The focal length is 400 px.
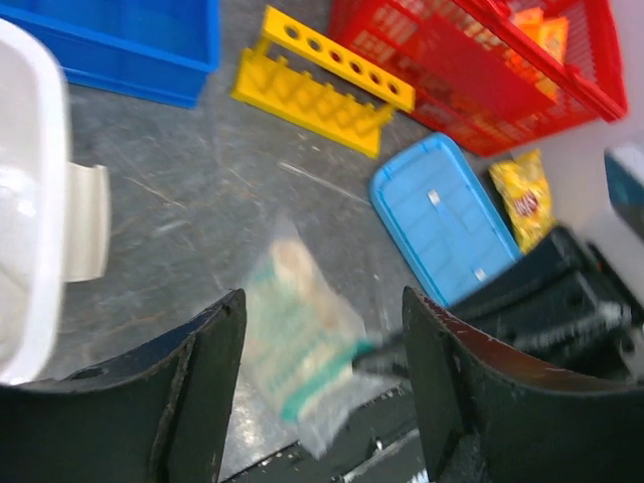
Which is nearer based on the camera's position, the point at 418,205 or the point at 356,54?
the point at 356,54

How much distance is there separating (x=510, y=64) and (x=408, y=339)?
534 mm

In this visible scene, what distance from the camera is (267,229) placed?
0.494 meters

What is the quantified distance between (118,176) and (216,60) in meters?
0.162

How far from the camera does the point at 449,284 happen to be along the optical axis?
62.7 cm

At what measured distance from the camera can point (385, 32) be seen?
51.8 cm

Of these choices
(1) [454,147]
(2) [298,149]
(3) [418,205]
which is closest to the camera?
(2) [298,149]

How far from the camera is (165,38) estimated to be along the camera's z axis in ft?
1.577

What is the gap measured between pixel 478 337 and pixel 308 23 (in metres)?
0.646

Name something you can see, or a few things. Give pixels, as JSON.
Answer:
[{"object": "bag", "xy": [297, 337]}, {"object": "yellow test-tube rack", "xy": [322, 85]}, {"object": "thin clear tube", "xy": [322, 183]}]

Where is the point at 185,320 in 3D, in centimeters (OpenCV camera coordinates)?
(-15.2, 8.3, 41.9)

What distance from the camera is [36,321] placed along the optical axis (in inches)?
8.30

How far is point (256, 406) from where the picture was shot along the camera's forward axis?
435 mm

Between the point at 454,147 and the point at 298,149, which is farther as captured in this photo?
the point at 454,147

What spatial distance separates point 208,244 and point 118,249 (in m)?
0.093

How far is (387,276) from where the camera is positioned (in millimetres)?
579

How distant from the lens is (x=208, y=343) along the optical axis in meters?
0.099

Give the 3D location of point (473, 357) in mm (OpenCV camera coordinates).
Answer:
(29, 23, 79)
